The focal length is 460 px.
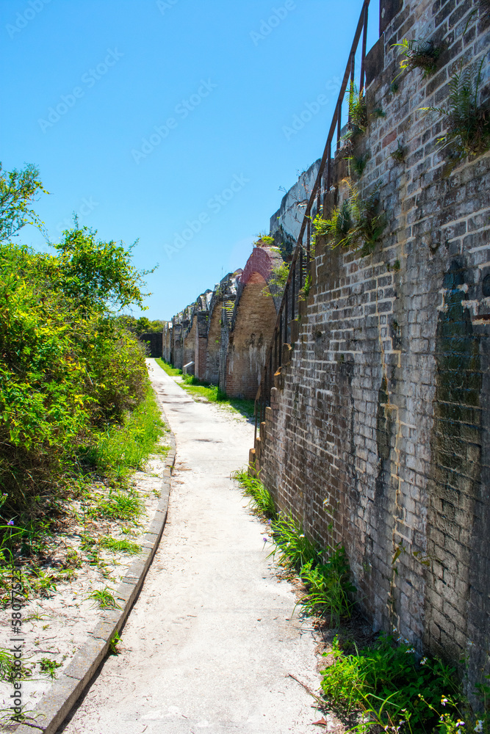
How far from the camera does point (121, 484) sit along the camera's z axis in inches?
247

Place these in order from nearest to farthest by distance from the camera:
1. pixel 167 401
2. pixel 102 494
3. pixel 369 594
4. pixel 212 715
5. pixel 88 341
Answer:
pixel 212 715
pixel 369 594
pixel 102 494
pixel 88 341
pixel 167 401

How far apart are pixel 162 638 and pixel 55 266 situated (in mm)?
5350

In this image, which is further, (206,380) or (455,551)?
(206,380)

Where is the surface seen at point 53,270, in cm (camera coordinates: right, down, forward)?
(-287, -145, 695)

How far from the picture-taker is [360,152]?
11.9ft

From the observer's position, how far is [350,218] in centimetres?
373

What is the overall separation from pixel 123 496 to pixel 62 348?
2.16 m

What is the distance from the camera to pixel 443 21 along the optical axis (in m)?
2.53

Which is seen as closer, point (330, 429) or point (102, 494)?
point (330, 429)

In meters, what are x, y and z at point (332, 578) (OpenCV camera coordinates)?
(0.71, 1.71, 3.74)

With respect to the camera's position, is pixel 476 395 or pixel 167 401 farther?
pixel 167 401

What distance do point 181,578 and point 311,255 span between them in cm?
358

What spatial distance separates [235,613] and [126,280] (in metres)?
6.03

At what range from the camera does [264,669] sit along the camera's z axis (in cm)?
312

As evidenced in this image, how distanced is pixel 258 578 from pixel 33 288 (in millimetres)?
3762

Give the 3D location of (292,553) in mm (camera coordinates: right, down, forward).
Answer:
(479, 1903, 4711)

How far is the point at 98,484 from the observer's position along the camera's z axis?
5910 millimetres

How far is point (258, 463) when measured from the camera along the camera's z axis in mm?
7148

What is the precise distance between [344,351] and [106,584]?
279 centimetres

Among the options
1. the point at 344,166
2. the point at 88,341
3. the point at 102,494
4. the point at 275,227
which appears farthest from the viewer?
the point at 275,227

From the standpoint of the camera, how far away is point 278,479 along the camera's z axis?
5.89 m

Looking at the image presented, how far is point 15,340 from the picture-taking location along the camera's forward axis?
161 inches
